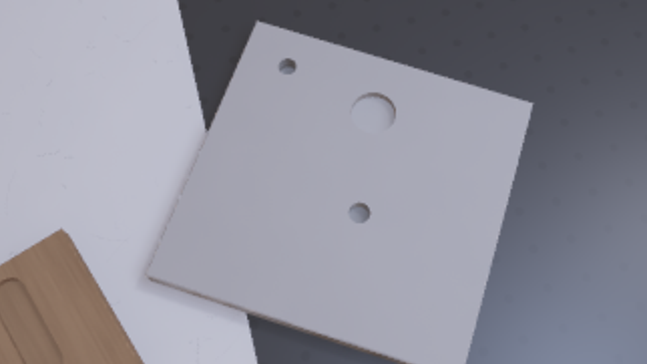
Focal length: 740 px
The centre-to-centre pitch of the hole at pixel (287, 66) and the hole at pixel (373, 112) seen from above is 3.9 cm.
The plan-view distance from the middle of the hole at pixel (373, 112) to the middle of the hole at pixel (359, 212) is 4.1 cm.
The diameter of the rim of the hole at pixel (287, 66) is 0.7 cm.
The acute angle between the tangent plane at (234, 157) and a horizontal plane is 0°.
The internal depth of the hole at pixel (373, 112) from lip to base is 0.4 cm.
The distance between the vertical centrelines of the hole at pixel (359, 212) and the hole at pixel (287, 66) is 6.6 cm.
